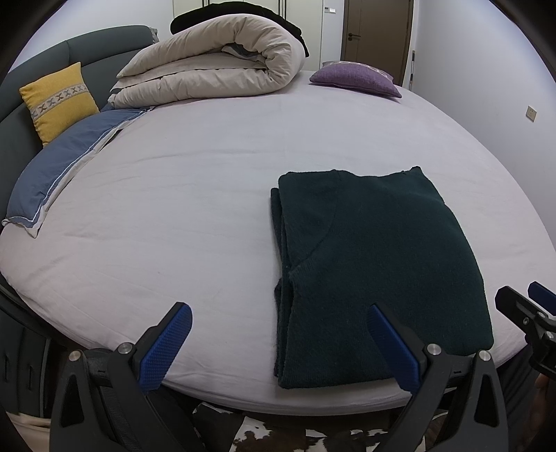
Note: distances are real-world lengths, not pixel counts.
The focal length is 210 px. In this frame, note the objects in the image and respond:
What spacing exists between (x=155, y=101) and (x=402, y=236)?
3.212ft

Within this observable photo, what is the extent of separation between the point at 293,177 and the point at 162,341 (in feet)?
0.76

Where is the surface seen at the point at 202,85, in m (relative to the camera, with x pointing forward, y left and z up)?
(0.593, 0.278, 0.568)

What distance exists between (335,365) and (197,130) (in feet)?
1.78

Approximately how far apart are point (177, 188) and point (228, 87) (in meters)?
0.54

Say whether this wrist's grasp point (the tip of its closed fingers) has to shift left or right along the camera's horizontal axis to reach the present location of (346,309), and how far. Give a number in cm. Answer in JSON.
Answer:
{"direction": "right", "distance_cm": 5.3}

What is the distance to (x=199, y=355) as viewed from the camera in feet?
0.53

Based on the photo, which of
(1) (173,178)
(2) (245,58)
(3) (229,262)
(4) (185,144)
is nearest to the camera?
(3) (229,262)

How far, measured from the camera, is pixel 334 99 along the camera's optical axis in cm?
60.5

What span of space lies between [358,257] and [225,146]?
0.34 meters

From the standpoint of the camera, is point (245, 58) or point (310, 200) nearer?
point (310, 200)

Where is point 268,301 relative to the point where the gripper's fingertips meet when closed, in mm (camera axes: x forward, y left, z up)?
(64, 9, -23)

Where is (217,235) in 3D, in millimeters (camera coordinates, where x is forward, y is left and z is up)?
(245, 72, 5)

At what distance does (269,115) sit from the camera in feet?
1.60

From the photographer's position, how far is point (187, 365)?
15.5 centimetres

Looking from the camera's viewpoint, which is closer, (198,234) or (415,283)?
(415,283)

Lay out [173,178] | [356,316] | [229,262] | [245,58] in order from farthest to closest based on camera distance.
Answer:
[245,58] > [173,178] > [229,262] > [356,316]

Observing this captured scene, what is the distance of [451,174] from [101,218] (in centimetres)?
70.6

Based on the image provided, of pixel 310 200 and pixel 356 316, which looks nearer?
pixel 356 316

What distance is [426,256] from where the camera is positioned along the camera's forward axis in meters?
0.17

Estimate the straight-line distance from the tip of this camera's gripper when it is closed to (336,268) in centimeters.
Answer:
6.7

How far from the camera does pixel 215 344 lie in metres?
0.17

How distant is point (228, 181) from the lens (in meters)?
0.31

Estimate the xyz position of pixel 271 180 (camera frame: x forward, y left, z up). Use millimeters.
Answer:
(309, 10, 88)

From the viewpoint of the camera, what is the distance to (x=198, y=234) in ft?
0.81

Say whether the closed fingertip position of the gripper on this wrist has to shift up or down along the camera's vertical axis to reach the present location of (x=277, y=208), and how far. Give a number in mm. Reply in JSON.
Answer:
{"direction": "up", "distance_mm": 73}

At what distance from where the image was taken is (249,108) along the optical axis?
0.53 metres
